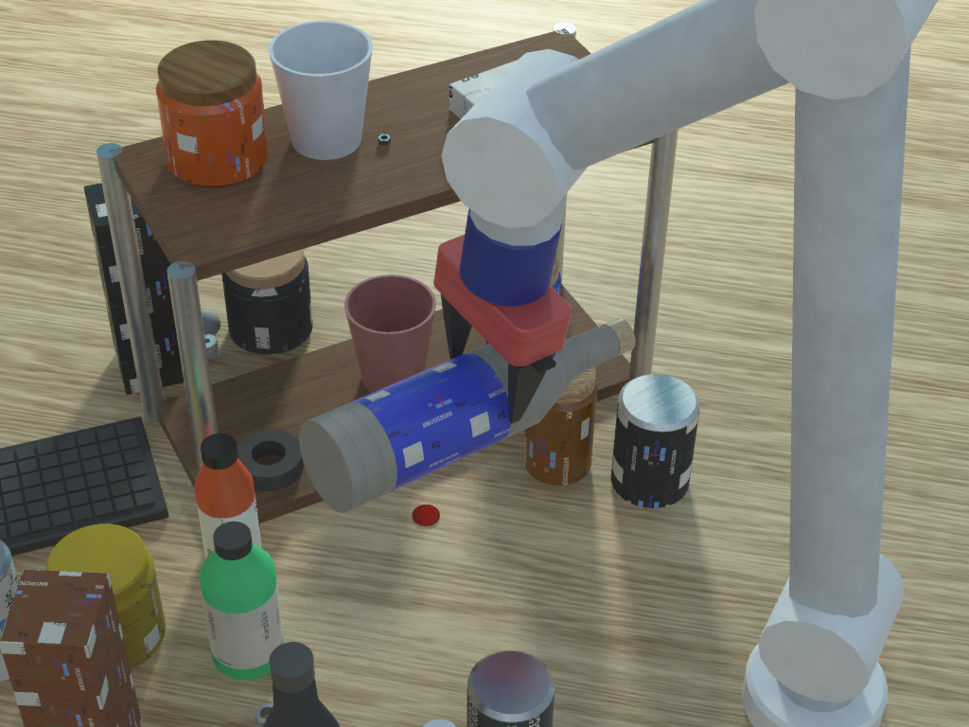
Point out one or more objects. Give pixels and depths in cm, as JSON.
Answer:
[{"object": "bottle", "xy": [436, 418], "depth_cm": 125.2}]

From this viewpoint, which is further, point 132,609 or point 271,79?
point 271,79

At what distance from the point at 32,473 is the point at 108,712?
0.360 m

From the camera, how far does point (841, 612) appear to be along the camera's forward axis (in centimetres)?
123.2

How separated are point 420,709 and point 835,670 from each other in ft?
1.122

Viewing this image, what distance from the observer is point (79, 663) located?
3.860ft

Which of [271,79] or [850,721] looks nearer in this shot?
[850,721]

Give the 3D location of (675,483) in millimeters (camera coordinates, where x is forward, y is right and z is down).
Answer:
(1499, 175, 110)

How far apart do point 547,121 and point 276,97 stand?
3.284ft

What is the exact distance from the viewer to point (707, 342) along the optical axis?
169.4 centimetres

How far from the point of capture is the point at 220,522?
1.386m

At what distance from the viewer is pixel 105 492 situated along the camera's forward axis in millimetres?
1505

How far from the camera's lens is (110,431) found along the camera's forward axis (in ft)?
5.130

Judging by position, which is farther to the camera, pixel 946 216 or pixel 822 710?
pixel 946 216

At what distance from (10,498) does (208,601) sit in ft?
0.946

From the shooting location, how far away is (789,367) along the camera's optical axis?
1.666 m

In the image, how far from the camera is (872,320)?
41.77 inches

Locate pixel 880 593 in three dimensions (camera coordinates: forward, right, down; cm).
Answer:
(126.3, 30.7, 17.8)
